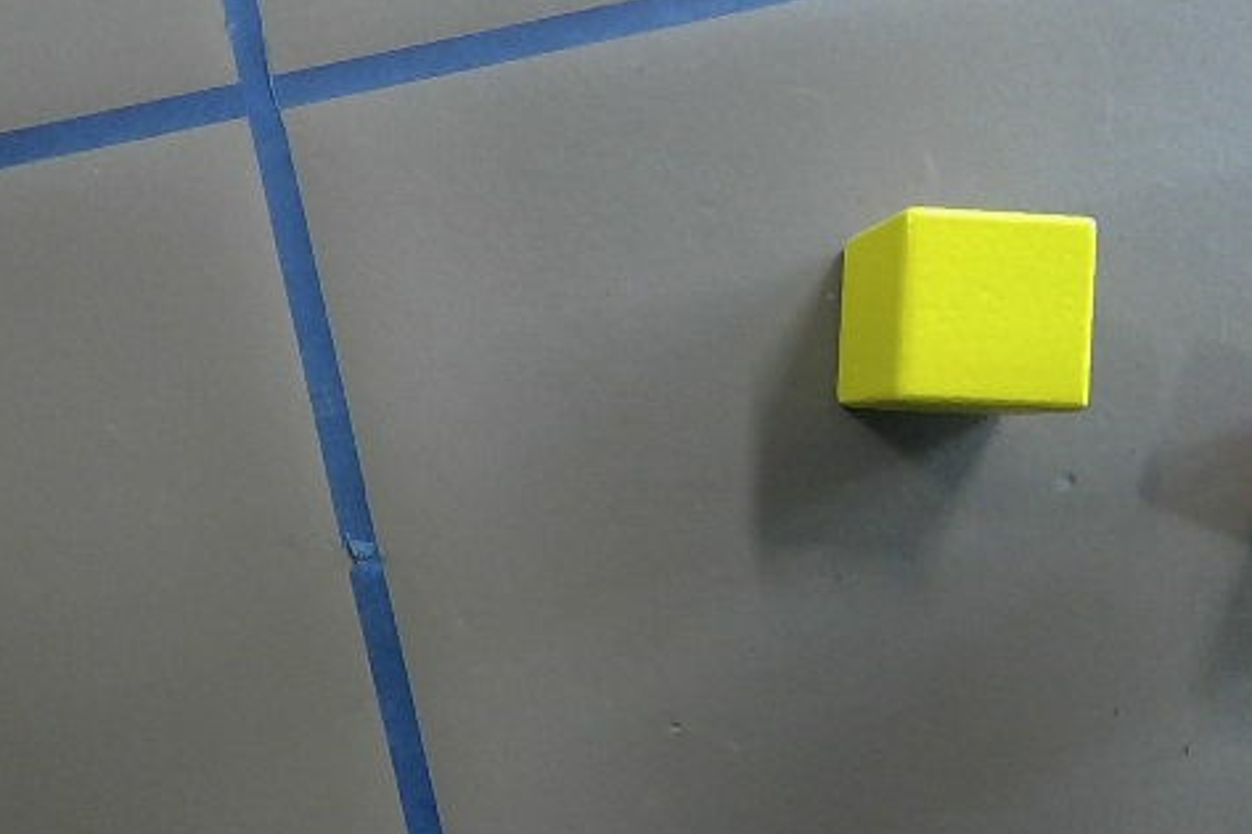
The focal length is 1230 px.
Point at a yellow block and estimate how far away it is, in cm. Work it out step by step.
Location: (964, 300)
Edges: (844, 305), (1092, 316)
Size in the image = √((1092 − 844)² + (316 − 305)²) = 248 px
Real size ≈ 6.3 cm
Depth = focal length × real size / size in the image = 1230 × 6.3 / 248 = 31.2 cm
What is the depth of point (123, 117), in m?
0.351
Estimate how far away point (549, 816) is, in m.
0.354
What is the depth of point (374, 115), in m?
0.354
